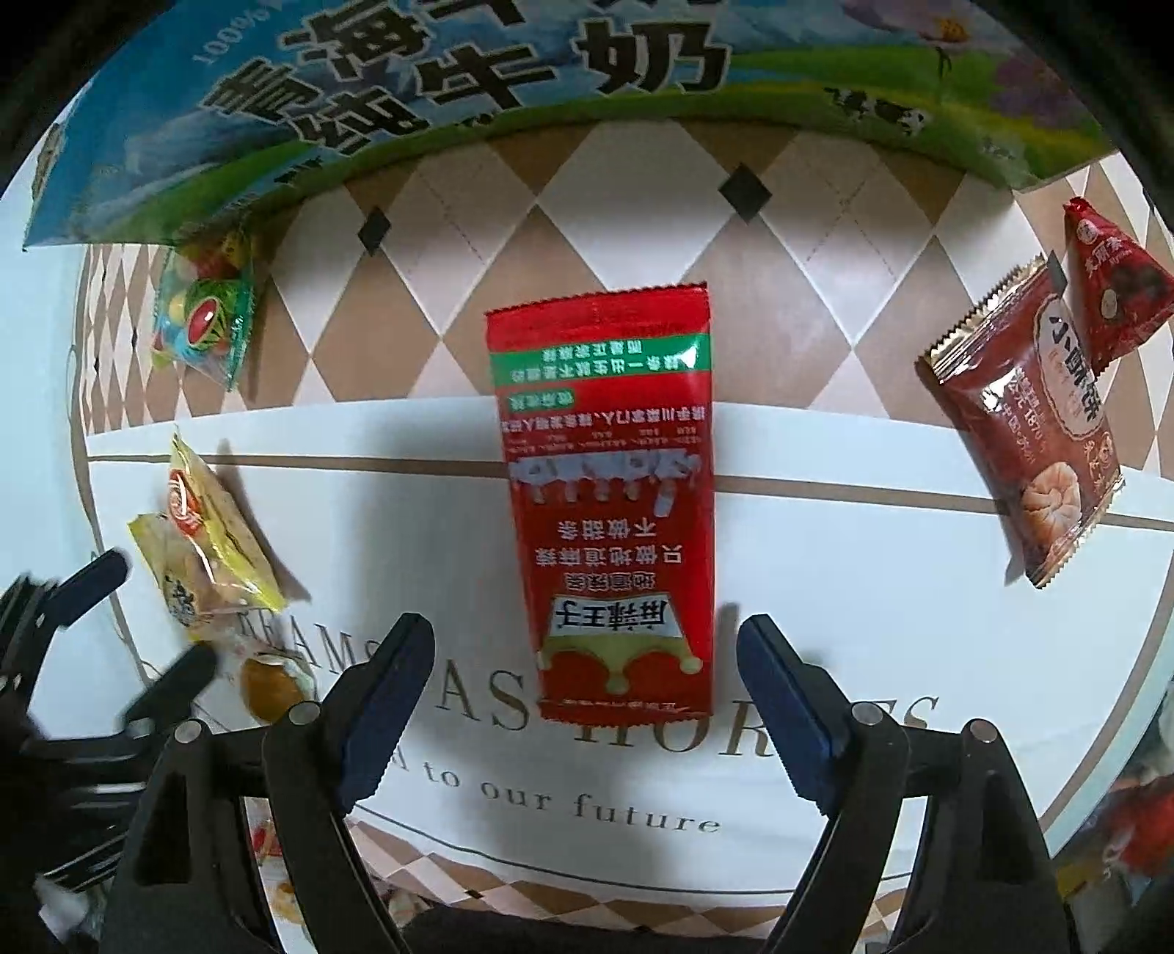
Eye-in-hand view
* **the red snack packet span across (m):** 0.058
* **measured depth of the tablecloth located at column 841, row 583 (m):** 0.130
